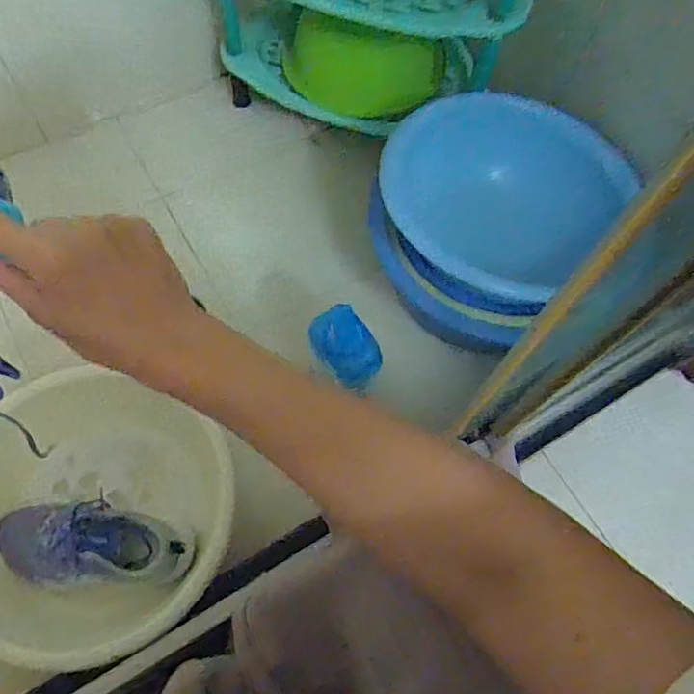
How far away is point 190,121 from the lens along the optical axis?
115.4 centimetres

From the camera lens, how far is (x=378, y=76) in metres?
1.06

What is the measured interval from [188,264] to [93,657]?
61.4 cm

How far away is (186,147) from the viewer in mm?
1178

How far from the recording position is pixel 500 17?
0.80 m

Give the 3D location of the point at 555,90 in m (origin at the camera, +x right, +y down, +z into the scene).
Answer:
(0.267, -0.328, 0.747)

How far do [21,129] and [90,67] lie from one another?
0.17 m

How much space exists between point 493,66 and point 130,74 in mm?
665

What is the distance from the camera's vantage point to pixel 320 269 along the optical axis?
3.416 ft

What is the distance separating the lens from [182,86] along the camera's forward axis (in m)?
1.11

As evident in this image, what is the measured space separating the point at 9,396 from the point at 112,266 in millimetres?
571

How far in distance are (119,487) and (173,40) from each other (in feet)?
2.60

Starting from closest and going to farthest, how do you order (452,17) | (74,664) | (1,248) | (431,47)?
(1,248), (74,664), (452,17), (431,47)

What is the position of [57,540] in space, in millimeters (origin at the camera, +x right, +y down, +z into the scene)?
(-362, 242, 731)

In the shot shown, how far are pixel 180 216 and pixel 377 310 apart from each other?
0.40 meters

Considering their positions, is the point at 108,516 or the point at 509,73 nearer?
the point at 108,516

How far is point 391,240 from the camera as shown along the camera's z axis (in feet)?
2.72

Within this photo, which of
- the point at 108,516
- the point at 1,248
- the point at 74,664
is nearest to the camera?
the point at 1,248

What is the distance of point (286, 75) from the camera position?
3.509ft

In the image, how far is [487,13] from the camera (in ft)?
2.71

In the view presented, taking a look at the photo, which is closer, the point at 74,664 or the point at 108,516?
the point at 74,664

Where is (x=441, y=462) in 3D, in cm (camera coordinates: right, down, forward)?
(5.2, 6.3, 32.1)

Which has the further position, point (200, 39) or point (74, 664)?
point (200, 39)
